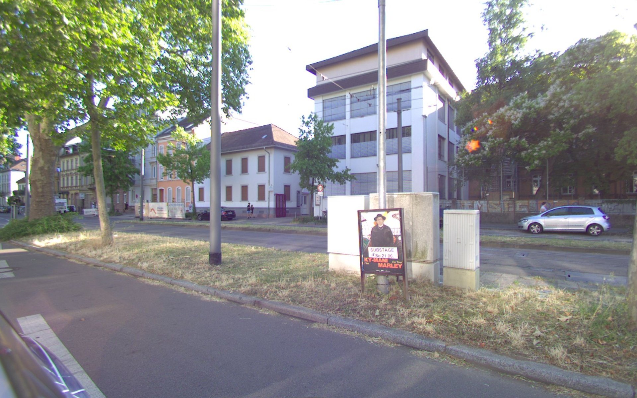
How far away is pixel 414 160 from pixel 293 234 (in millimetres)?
14733

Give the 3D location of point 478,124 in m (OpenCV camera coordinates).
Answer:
(11.72, -5.05, 23.48)

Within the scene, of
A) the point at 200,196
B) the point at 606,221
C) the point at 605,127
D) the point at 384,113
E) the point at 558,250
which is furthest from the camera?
the point at 200,196

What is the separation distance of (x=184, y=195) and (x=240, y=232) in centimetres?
3011

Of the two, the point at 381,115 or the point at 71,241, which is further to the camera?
the point at 71,241

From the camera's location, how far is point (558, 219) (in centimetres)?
1790

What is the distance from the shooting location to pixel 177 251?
870 cm

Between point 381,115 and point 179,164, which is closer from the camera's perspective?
point 381,115

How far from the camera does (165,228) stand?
24110 millimetres

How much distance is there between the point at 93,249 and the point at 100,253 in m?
1.05

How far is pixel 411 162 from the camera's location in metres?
27.9

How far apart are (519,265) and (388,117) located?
627cm

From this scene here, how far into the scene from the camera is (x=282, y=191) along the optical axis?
38096mm

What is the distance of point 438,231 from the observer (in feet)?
17.3

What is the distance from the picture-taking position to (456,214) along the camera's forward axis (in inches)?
199

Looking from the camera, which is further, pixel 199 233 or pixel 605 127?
pixel 605 127

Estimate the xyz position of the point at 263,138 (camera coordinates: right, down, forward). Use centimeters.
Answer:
(-603, -701, 4011)

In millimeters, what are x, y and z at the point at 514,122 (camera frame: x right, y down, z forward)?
(12384, -4498, 20372)

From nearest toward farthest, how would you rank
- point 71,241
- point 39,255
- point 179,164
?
point 39,255 → point 71,241 → point 179,164

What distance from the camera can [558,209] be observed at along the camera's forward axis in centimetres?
1811

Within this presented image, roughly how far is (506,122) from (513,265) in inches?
813

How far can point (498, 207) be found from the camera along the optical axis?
24.4 m

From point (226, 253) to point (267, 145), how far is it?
95.2 feet
